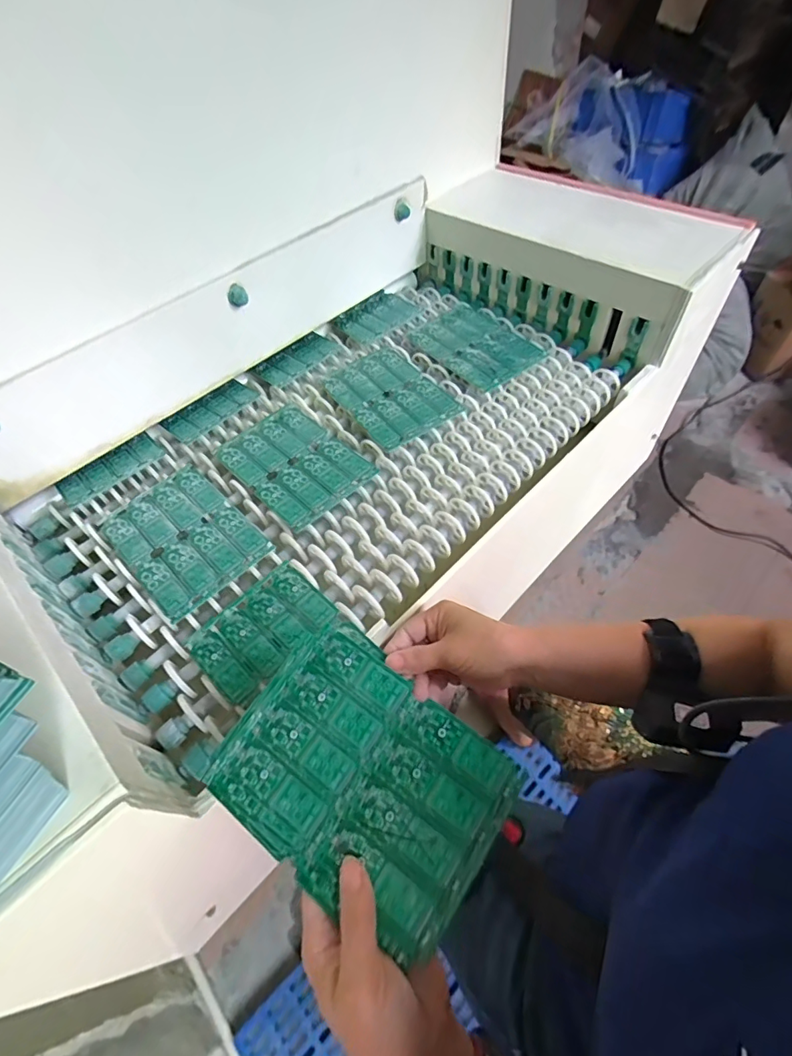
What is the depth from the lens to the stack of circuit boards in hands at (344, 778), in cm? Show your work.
Edge pixels: (255, 698), (471, 882)
Actual span parallel to the image plane ≈ 19.0 cm
Span in the image = √((471 - 255)² + (882 - 698)²) = 284 px
Focal length ≈ 480 px
Depth = focal length × actual span / span in the image = 480 × 19.0 / 284 = 32.1 cm
